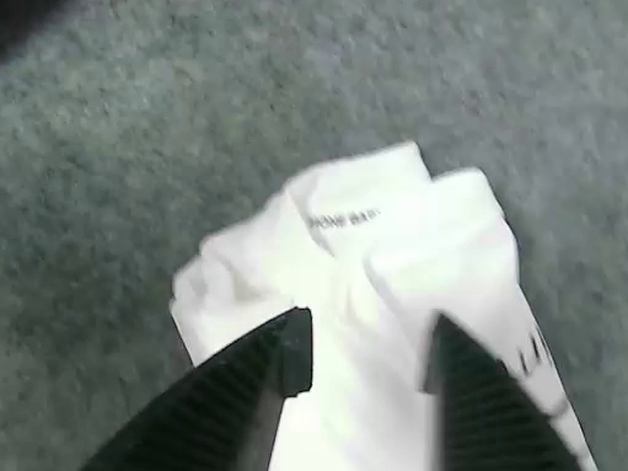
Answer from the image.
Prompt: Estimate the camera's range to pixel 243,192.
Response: Approx. 21.5 cm.

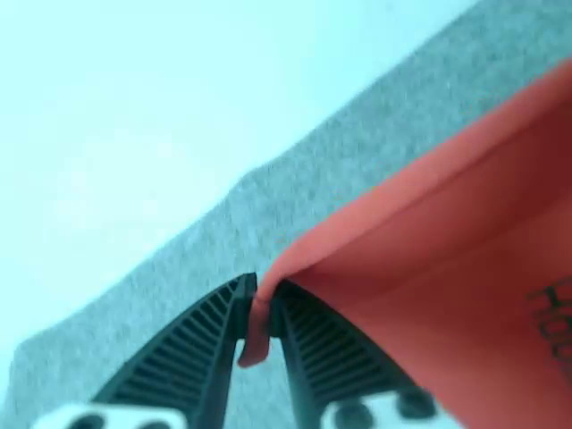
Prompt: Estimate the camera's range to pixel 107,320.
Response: Approx. 39.4 cm.

